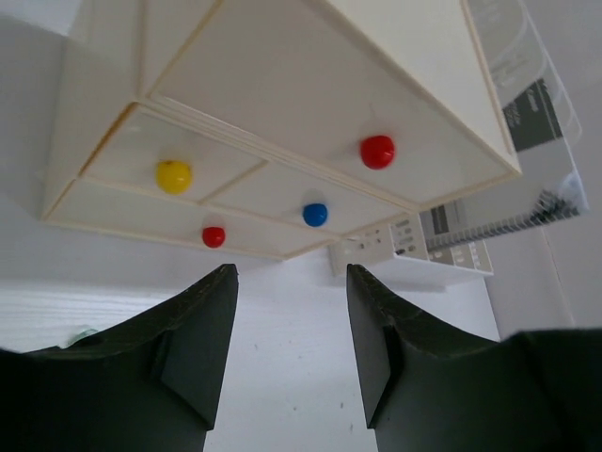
Prompt: Would the drawer near column 92, row 206 be on the right or left hand side of a person looking over the camera's shoulder?
Response: left

Prompt: A speaker who always confuses left and right asks for 'the right one' of the yellow knob near column 174, row 174 and the red knob near column 377, row 150 in this picture. Which do they actually want, the yellow knob near column 174, row 174 or the red knob near column 377, row 150?
Response: the yellow knob

Prompt: Which would a vertical shutter slit moving right-to-left across the frame expose last, the red knob near column 377, row 150 or the yellow knob near column 174, row 174?
Response: the yellow knob

Prompt: If this photo were rotated 360 degrees, which side would the drawer near column 92, row 206 be on, left or right?
Response: left

